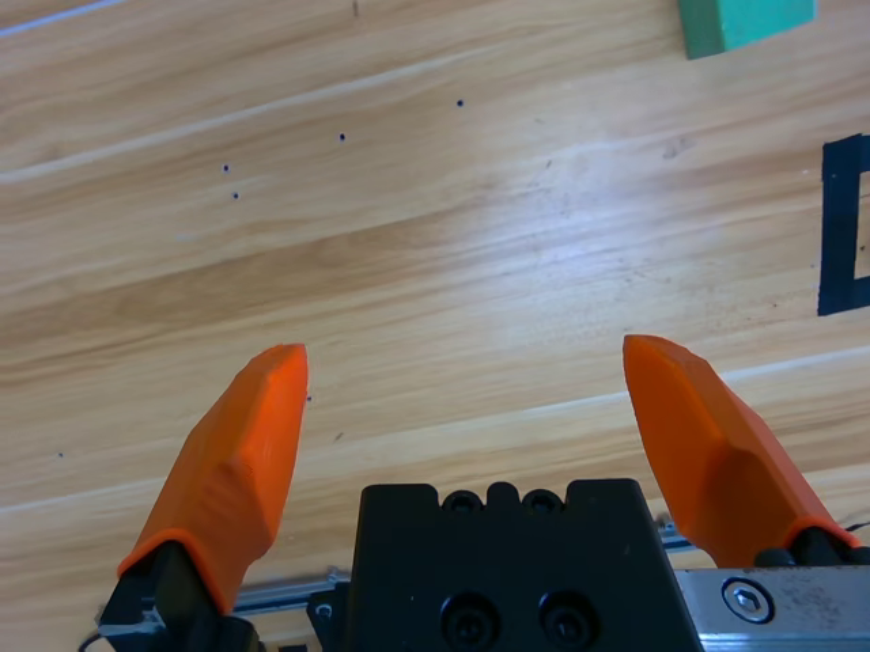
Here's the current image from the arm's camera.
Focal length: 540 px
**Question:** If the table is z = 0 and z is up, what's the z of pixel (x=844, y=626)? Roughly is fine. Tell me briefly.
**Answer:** It's 26 centimetres up.

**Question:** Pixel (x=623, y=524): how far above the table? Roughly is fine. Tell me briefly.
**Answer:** Its height is 25 centimetres.

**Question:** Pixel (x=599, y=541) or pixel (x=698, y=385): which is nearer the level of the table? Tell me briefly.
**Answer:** It's pixel (x=698, y=385).

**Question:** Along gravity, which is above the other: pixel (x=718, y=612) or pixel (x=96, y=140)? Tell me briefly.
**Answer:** It's pixel (x=718, y=612).

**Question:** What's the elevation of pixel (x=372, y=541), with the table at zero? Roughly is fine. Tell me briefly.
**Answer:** It's 26 centimetres up.

